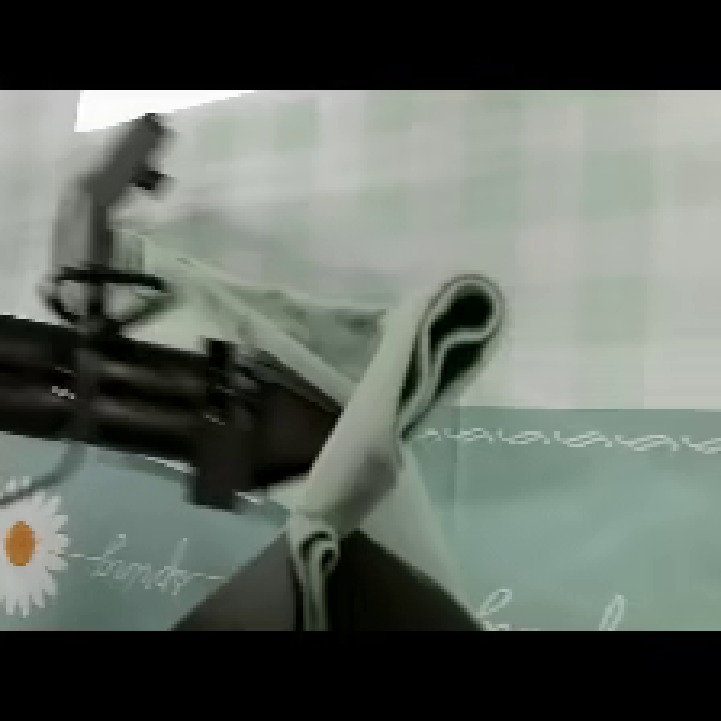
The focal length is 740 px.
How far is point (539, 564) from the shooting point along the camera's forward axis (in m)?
0.448

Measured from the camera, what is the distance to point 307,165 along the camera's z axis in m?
0.564

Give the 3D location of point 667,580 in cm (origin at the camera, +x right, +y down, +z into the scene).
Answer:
(19.8, 10.1, 41.4)

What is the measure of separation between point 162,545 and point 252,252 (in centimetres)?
24.5

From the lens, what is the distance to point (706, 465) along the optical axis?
41.3cm

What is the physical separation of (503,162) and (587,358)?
14.5cm

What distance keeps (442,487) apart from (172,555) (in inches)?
9.12

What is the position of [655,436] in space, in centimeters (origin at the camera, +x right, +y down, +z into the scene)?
(19.8, 2.1, 42.8)

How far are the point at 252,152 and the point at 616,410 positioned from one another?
0.341 m

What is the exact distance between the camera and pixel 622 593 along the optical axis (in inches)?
16.70

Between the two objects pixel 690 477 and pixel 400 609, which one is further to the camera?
pixel 690 477

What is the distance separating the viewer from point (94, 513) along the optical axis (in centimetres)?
63.1

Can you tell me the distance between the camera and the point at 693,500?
413 mm

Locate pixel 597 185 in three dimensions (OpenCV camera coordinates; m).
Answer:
(0.177, -0.135, 0.461)

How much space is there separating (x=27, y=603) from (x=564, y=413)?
1.595ft

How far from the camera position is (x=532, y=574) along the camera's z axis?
44.9 centimetres

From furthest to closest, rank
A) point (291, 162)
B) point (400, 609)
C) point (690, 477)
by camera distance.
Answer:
point (291, 162) > point (690, 477) > point (400, 609)

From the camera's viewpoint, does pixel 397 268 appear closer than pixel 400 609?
No

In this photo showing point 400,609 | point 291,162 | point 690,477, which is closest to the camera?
point 400,609

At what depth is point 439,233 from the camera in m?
0.508

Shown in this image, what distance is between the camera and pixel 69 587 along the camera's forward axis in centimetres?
63.4

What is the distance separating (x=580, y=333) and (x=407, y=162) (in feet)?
0.576
